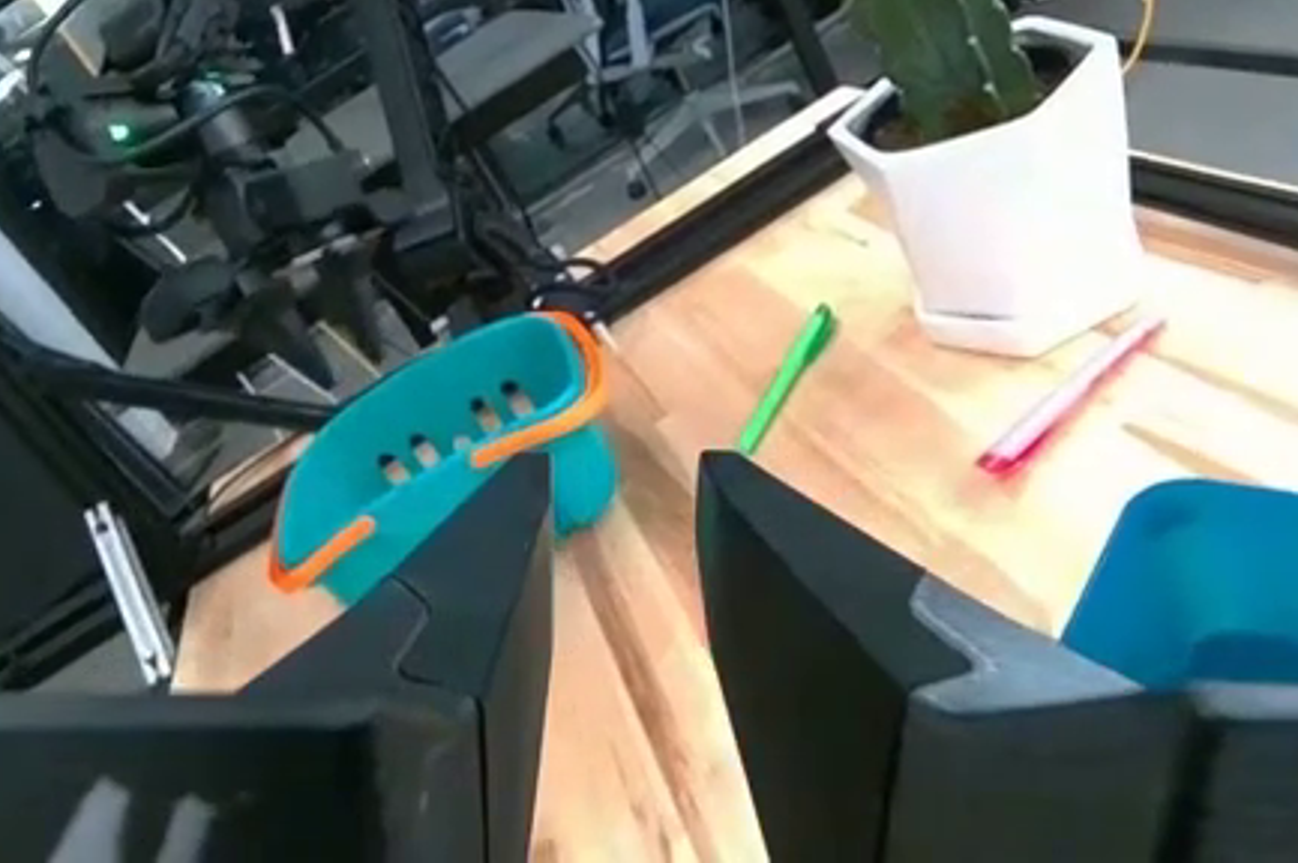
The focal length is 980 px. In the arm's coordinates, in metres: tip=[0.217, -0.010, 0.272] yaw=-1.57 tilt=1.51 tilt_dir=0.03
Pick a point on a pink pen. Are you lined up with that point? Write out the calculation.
Pink pen: pixel (1020, 441)
Where the gripper would land if lowered vertically: below the picture
Gap right in the picture ≈ 0.100 m
Gap up in the picture ≈ 0.316 m
Picture right, in the arm's axes = (cos(yaw), sin(yaw)) = (cos(-1.57), sin(-1.57)) = (0.001, -1.000)
Picture up, in the arm's axes = (-sin(yaw), cos(yaw)) = (1.000, 0.001)
Move = gap right × picture right + gap up × picture up = 0.100 × (0.001, -1.000) + 0.316 × (1.000, 0.001) = (0.316, -0.100) m
Goal = tip + move = (0.217, -0.010) + (0.316, -0.100) = (0.533, -0.110) m
Distance to move = √(0.316² + (-0.100)²) = 0.331 m
Lined up (within 0.02 m)? 0.331 ≥ 0.02, so no
